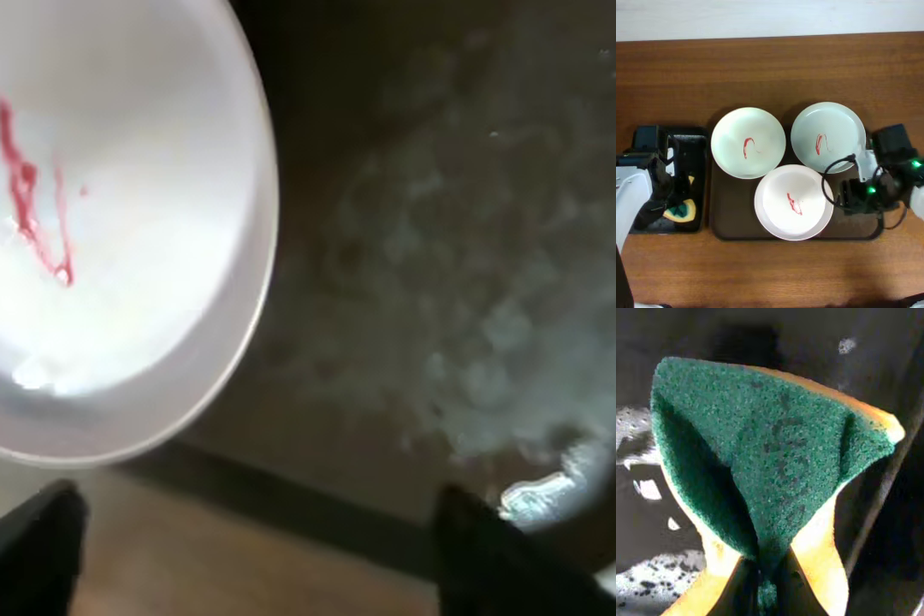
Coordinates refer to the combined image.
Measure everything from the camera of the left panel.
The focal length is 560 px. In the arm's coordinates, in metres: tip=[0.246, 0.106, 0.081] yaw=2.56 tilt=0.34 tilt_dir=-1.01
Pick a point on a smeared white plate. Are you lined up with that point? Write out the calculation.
Smeared white plate: pixel (122, 257)
Where the gripper would land: (340, 338)
Offset right in the image ≈ -0.076 m
Offset up in the image ≈ 0.022 m
Image right, in the arm's axes = (cos(yaw), sin(yaw)) = (cos(2.56), sin(2.56)) = (-0.836, 0.549)
Image up, in the arm's axes = (-sin(yaw), cos(yaw)) = (-0.549, -0.836)
Move = offset right · image right + offset up · image up = -0.076 · (-0.836, 0.549) + 0.022 · (-0.549, -0.836) = (0.051, -0.060) m
Goal = tip + move = (0.246, 0.106) + (0.051, -0.060) = (0.297, 0.046) m
Length of the move = √(0.051² + (-0.060)²) = 0.079 m
Lined up (within 0.02 m)? 0.079 ≥ 0.02, so no
